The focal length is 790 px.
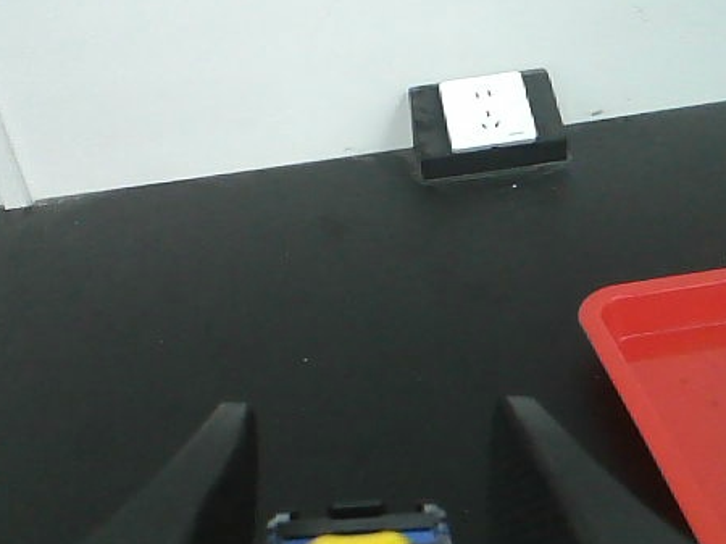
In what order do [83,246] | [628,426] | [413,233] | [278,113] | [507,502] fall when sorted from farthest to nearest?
[278,113]
[83,246]
[413,233]
[628,426]
[507,502]

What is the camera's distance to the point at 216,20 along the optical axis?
2.603ft

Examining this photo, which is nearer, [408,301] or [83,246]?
[408,301]

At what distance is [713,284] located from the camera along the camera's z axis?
53.3 centimetres

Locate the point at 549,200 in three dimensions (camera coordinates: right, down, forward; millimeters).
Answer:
(172, -65, 728)

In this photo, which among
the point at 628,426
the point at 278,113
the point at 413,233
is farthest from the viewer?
the point at 278,113

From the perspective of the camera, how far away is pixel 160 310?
0.659m

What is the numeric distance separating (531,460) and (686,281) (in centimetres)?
48.5

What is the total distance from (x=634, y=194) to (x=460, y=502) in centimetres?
38.5

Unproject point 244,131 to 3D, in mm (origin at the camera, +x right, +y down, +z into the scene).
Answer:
(-127, -151, 857)

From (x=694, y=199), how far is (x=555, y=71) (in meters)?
0.225

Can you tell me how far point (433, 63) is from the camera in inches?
32.57

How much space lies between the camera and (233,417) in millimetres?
118

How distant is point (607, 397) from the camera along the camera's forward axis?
1.636 ft

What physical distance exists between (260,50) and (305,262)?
0.253m

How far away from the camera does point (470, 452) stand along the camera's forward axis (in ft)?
1.565

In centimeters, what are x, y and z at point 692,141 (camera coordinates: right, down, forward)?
(33.0, -13.1, 79.1)

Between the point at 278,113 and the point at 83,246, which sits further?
the point at 278,113

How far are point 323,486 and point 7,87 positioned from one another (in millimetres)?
579

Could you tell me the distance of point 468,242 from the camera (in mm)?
685

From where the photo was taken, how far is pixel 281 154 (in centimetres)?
87.3

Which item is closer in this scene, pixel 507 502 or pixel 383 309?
pixel 507 502

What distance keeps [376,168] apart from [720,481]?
0.496 meters
